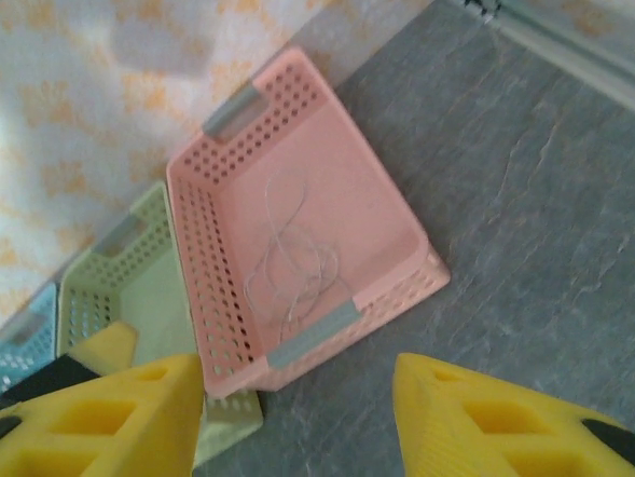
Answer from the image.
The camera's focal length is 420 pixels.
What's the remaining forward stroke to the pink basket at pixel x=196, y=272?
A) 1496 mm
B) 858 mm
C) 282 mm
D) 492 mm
C

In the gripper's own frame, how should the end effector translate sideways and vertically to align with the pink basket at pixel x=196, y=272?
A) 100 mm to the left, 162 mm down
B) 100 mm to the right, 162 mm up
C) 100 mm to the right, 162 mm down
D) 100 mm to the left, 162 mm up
A

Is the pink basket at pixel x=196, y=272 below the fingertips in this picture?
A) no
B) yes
A

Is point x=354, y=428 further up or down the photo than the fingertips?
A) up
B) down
B

